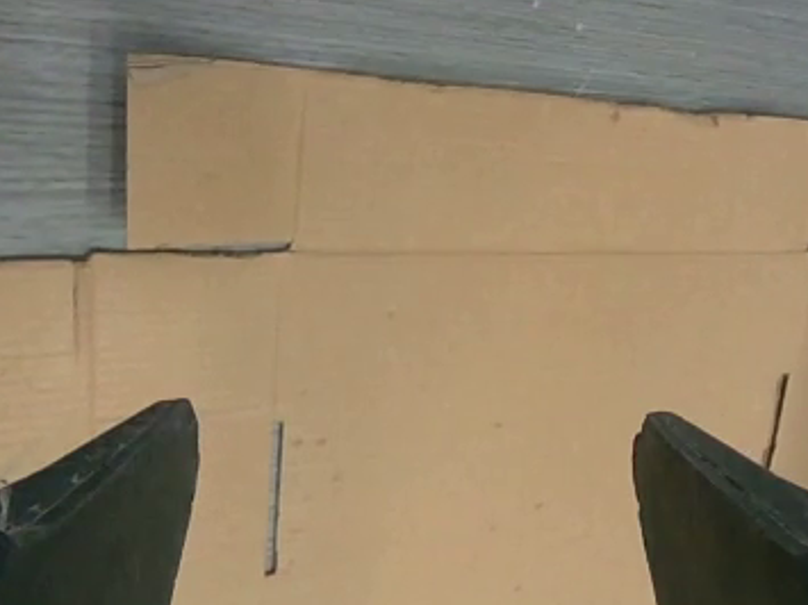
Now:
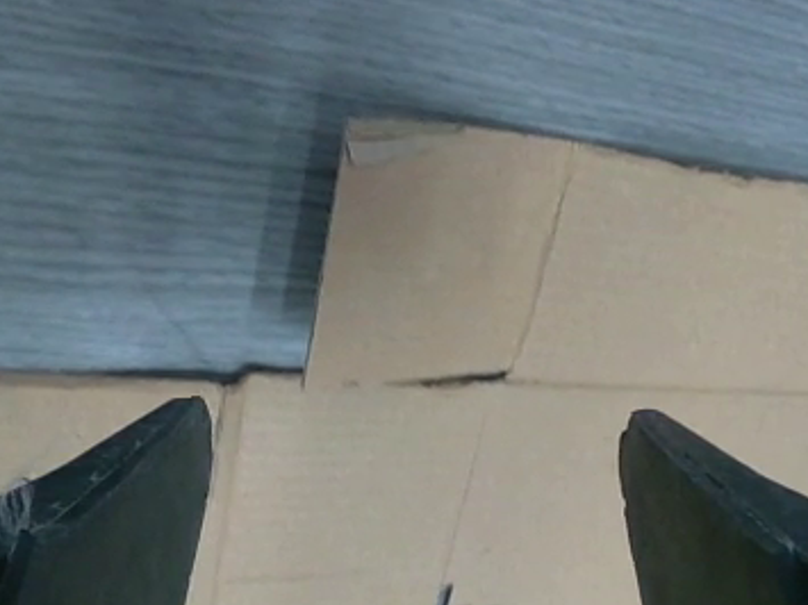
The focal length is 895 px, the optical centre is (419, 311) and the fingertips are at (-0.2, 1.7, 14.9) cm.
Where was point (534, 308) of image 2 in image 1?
[300, 193]
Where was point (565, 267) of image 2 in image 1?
[317, 161]
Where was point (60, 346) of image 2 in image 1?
out of view
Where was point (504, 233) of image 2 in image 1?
[263, 136]
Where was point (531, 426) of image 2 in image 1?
[317, 286]
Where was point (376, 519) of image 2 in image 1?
[210, 367]
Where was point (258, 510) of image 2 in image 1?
[116, 361]
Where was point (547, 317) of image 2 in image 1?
[311, 200]
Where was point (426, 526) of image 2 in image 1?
[251, 372]
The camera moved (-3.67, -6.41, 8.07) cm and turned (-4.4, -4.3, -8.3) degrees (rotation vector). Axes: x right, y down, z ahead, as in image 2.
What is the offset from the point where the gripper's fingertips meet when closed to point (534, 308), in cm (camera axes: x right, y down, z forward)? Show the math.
In image 1: (300, 193)
Lens distortion: small
Corrected for the turn = (300, 193) rotated by (4.4, 4.3, 8.3) degrees = (390, 112)
Parallax in y = 112 − 308 = -196 px
Pixels from centre = 112 − 311 = -199 px
Depth = (focal length × move down − pixels from centre × move ahead) ÷ parallax = (895 × (-6.41) − (-199) × 8.07) ÷ (-196) = (-5736.95 − (-1605.93)) ÷ (-196) = -4131.02 ÷ (-196) = 21.1 cm
Right of the camera = (x − centre x) × depth ÷ focal length = (534 − 419) × 21.1 ÷ 895 = 2.7 cm
Down from the camera = (y − centre y) × depth ÷ focal length = (308 − 311) × 21.1 ÷ 895 = -0.1 cm
From the fingertips = (right, down, depth) − fingertips = (2.7, -0.1, 21.1) − (-0.2, 1.7, 14.9) = (2.9, -1.8, 6.2) cm
Is that point where the fingertips would close? no
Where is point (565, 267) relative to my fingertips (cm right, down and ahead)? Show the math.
In image 1: (317, 161)
Lens distortion: small
Corrected for the turn = (317, 161) rotated by (4.4, 4.3, 8.3) degrees = (411, 82)
Parallax in y = 82 − 267 = -185 px
Pixels from centre = 82 − 311 = -229 px
Depth = (focal length × move down − pixels from centre × move ahead) ÷ parallax = (895 × (-6.41) − (-229) × 8.07) ÷ (-185) = (-5736.95 − (-1848.03)) ÷ (-185) = -3888.92 ÷ (-185) = 21.0 cm
Right of the camera = (x − centre x) × depth ÷ focal length = (565 − 419) × 21.0 ÷ 895 = 3.4 cm
Down from the camera = (y − centre y) × depth ÷ focal length = (267 − 311) × 21.0 ÷ 895 = -1.0 cm
From the fingertips = (right, down, depth) − fingertips = (3.4, -1.0, 21.0) − (-0.2, 1.7, 14.9) = (3.6, -2.7, 6.1) cm
Is that point where the fingertips would close? no
